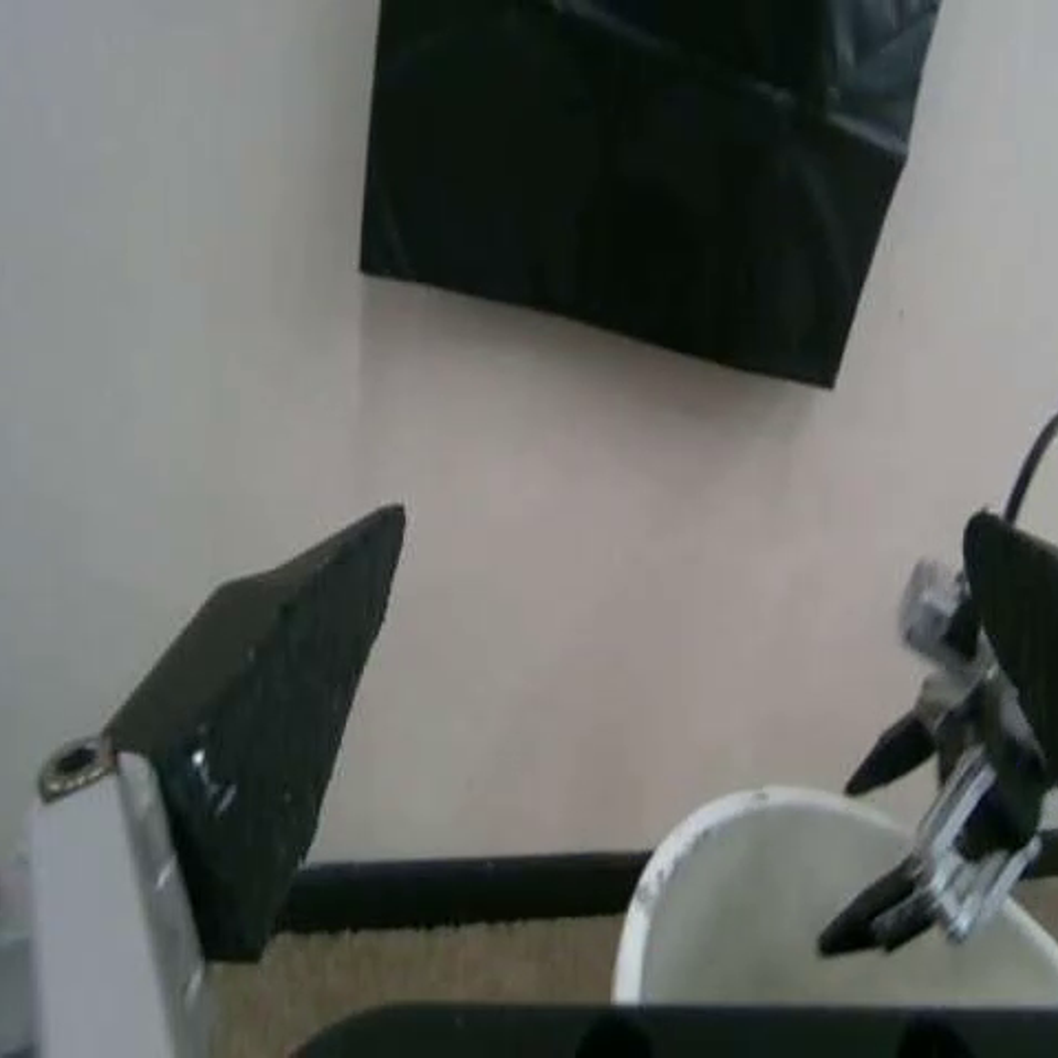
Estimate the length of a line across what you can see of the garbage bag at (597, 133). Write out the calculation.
Real size ≈ 30.4 cm
Edges: (375, 87), (891, 195)
Size in pixels = √((891 - 375)² + (195 - 87)²) = 527 px
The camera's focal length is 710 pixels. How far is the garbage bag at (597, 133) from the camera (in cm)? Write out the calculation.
Distance = focal length · real size / size in pixels = 710 · 30.4 / 527 = 41.0 cm
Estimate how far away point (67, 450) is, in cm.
39.0
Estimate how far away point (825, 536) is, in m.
0.571
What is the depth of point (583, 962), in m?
0.617
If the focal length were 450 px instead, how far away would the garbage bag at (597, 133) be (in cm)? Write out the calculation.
Distance = focal length · real size / size in pixels = 450 · 30.4 / 527 = 26.0 cm
